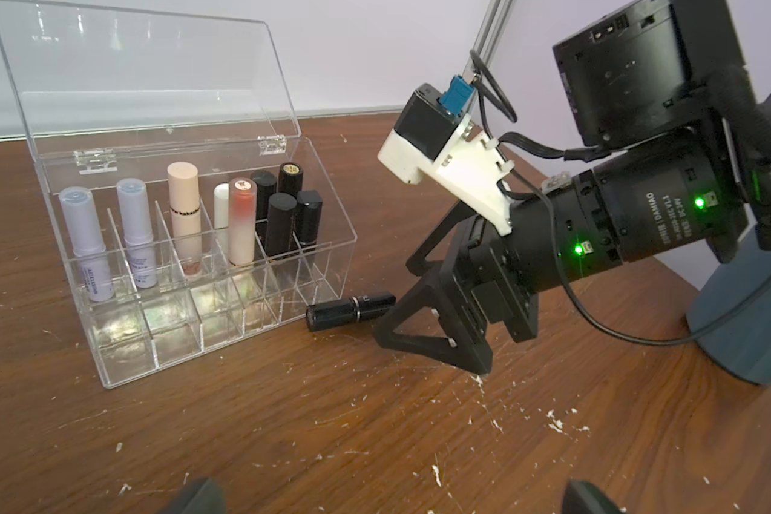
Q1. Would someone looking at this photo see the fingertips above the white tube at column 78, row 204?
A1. No.

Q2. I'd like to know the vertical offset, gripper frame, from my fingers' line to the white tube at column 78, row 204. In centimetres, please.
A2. On the wrist cam picture, the white tube at column 78, row 204 is away from where the fingers aim, vertically, by 0.3 cm up.

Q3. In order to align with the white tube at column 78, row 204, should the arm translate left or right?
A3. To reach the white tube at column 78, row 204, the hand has to go left.

